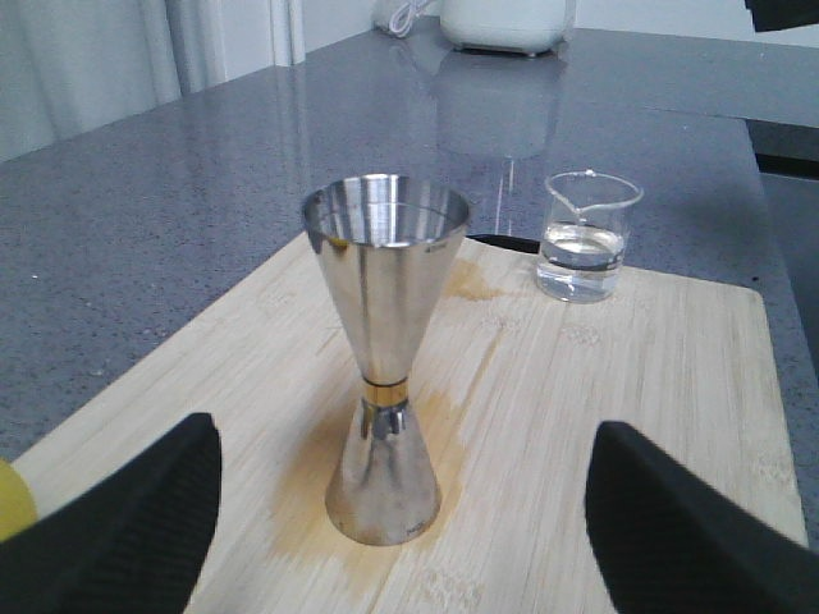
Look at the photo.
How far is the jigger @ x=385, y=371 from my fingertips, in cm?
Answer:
7.3 centimeters from the fingertips.
